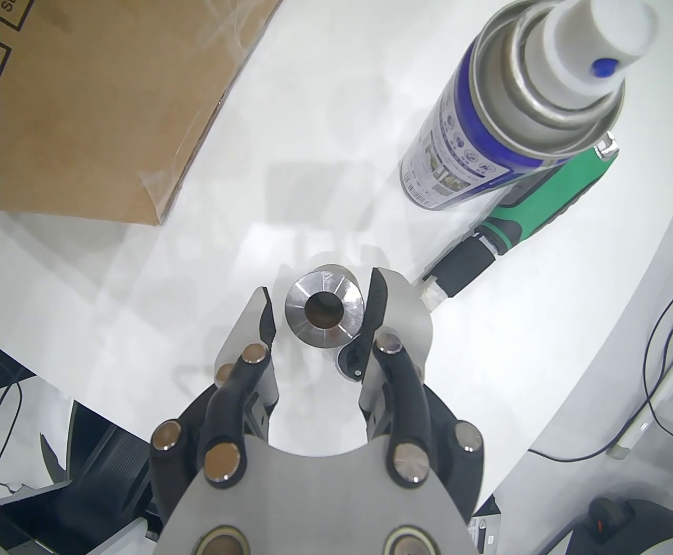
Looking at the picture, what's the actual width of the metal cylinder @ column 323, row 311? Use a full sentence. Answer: The physical width of the metal cylinder @ column 323, row 311 comes out to 0.036 m.
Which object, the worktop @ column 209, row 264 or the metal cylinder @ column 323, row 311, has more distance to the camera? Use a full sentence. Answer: In terms of distance to the camera, between the worktop @ column 209, row 264 and the metal cylinder @ column 323, row 311 the larger belongs to the worktop.
